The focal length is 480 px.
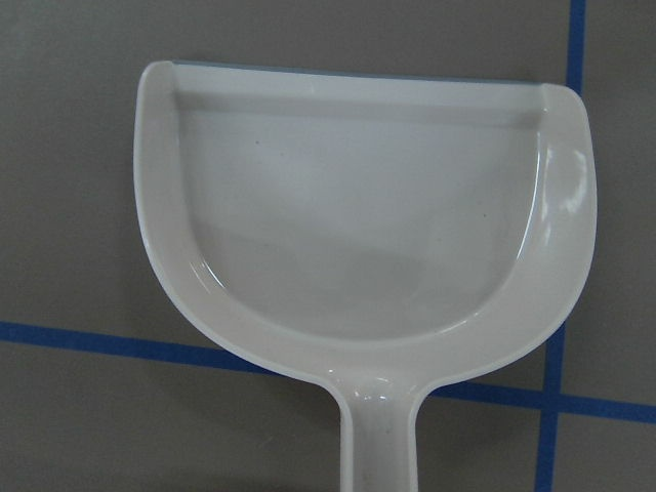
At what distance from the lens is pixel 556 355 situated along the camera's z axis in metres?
0.27

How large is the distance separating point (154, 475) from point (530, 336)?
0.20 metres

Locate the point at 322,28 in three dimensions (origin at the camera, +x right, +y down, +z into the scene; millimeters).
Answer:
(-4, -129, 279)

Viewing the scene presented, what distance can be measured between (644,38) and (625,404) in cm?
22.2

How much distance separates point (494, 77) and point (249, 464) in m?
0.26

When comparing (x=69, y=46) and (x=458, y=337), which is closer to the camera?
(x=458, y=337)

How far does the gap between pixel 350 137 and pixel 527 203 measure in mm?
105

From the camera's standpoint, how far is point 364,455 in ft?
0.69

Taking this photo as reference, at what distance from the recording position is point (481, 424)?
263mm

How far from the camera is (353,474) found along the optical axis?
20.8 cm

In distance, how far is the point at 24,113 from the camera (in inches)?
10.34

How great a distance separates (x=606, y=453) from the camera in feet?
0.87

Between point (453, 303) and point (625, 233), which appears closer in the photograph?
point (453, 303)

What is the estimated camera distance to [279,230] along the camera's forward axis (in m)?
0.26

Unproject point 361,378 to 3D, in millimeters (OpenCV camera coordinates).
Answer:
(15, 61, 224)

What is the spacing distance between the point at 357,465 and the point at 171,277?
0.12 m

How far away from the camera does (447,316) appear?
0.843ft

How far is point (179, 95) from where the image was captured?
26.4cm

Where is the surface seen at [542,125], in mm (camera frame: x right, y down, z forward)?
(121, -70, 270)

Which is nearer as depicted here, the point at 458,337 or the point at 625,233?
the point at 458,337

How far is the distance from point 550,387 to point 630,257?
90 mm
